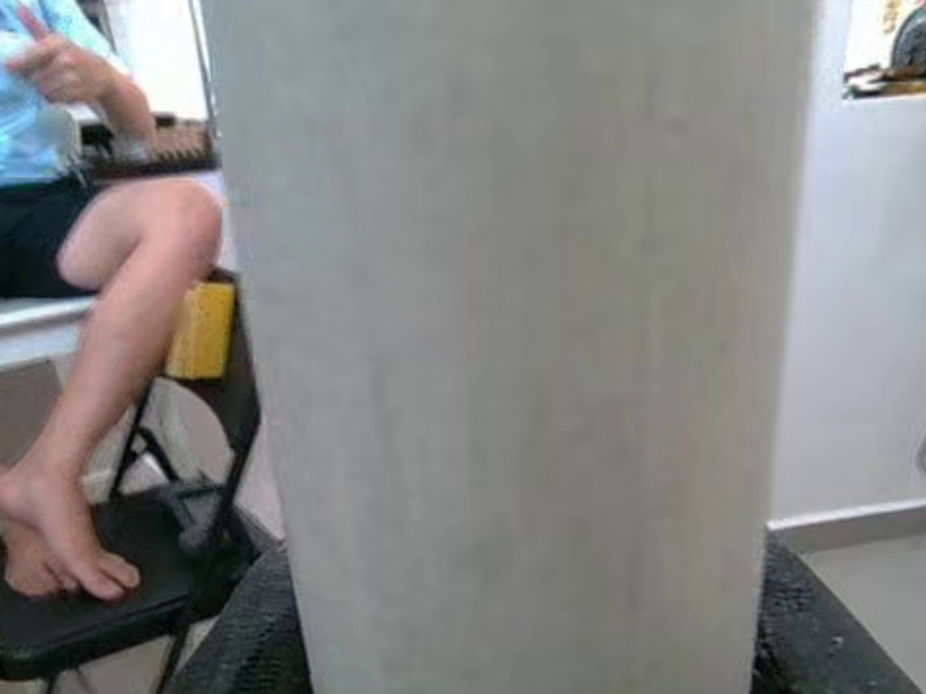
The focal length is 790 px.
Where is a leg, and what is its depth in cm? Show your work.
Position in the image: (143, 240)
Endpoints: (63, 561), (155, 183)
Span in the image = √((155 − 63)² + (561 − 183)²) = 389 px
True span ≈ 47.3 cm
Depth = focal length × true span ÷ span in the image = 790 × 47.3 ÷ 389 = 96.1 cm
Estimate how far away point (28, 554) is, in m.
0.876
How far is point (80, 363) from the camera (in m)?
0.899
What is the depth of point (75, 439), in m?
0.882
